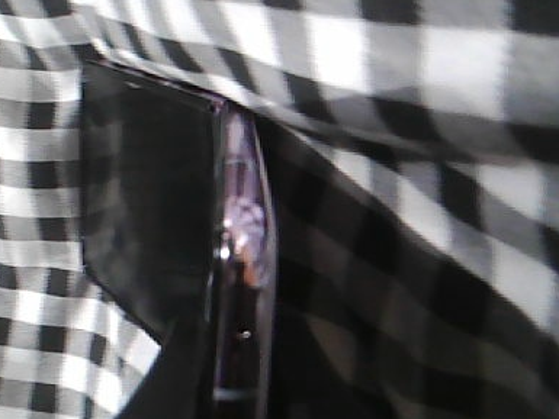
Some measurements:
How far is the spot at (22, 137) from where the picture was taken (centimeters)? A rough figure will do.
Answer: 22 centimeters.
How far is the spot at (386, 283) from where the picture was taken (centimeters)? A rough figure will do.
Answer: 14 centimeters.
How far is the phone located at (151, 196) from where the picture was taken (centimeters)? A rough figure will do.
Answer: 18 centimeters.
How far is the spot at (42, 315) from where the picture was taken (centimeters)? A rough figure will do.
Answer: 24 centimeters.
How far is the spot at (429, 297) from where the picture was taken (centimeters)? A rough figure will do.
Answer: 13 centimeters.
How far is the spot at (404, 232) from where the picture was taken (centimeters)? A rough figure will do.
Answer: 13 centimeters.
